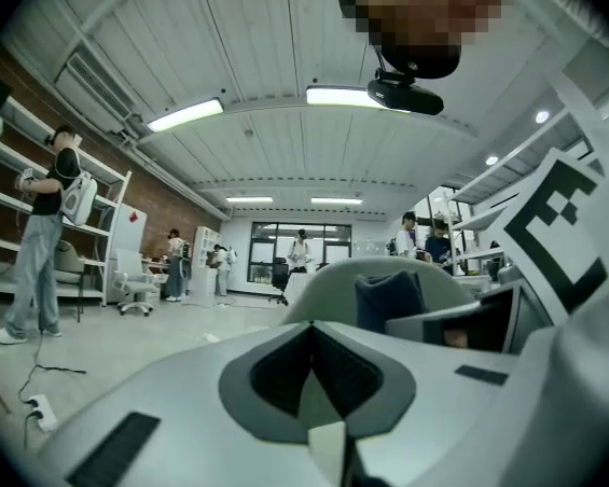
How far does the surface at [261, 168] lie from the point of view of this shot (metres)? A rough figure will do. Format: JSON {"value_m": 3.3}
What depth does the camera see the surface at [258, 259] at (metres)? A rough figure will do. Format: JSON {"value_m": 5.2}
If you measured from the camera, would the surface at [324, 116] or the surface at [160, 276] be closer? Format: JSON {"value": "surface at [324, 116]"}
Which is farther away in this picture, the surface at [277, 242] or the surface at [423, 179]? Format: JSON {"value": "surface at [277, 242]"}
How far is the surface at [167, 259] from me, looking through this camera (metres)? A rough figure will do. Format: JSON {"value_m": 3.1}
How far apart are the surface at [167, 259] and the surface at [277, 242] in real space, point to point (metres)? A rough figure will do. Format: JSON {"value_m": 3.1}
